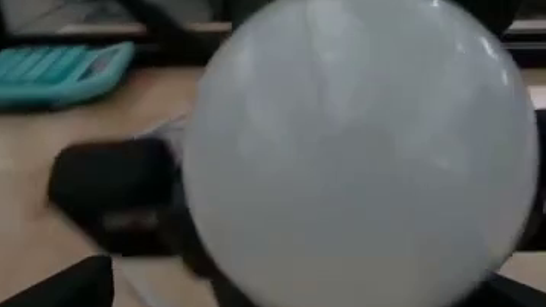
The true width of the bulb is 5.5 centimetres.
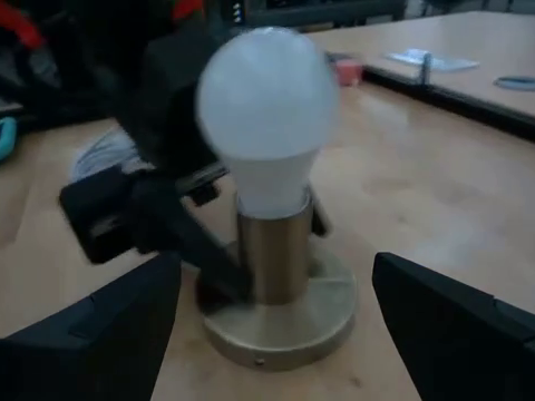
The true width of the lightbulb is 5.7 centimetres.
